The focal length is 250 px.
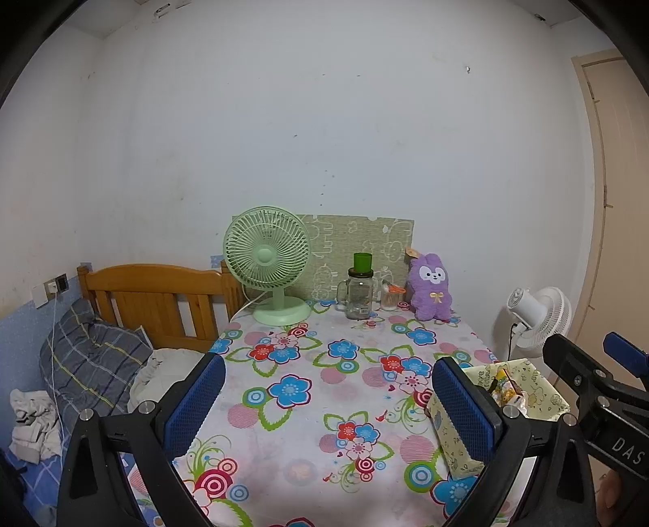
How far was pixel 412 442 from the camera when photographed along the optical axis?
319 mm

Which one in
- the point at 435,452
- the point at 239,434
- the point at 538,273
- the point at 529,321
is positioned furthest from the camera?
the point at 538,273

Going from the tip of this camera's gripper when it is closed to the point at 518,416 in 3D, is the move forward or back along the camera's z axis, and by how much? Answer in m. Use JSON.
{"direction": "back", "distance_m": 0.074}

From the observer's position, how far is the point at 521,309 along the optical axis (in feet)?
2.25

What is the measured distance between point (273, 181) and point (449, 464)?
32.48 inches

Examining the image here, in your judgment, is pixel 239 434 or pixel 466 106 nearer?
pixel 239 434

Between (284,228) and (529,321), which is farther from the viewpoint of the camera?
(529,321)

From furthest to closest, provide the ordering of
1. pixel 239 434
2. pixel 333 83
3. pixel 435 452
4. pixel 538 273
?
pixel 538 273, pixel 333 83, pixel 239 434, pixel 435 452

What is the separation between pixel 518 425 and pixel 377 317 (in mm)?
690

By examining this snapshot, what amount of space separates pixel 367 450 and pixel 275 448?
5.49 inches

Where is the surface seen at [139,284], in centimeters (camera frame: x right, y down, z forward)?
(-76.4, 0.3, 80.7)

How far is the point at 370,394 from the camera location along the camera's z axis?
43.5cm

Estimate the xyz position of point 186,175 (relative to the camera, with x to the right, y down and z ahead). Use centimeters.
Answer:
(-48.9, -37.7, 70.9)

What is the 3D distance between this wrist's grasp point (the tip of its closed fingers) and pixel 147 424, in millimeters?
95

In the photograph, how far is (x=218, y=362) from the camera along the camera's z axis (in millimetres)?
106

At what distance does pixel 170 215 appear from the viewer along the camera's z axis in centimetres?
75.3

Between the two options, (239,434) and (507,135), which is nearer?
(239,434)

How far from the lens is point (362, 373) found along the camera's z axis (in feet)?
1.61

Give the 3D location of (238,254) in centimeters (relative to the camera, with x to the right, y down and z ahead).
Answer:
(-21.6, -7.1, 57.9)

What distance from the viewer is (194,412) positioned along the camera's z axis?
0.08 meters

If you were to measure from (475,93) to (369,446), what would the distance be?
3.597ft

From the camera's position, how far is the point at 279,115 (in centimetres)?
65.2

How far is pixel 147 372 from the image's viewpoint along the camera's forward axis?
63.0 centimetres

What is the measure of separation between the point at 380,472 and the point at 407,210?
724 mm

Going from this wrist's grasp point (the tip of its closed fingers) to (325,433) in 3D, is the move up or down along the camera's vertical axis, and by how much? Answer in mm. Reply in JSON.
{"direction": "down", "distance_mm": 204}

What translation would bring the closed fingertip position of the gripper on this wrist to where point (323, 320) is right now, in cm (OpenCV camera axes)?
(-1.2, 7.2, 58.2)

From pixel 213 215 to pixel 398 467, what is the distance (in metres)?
0.84
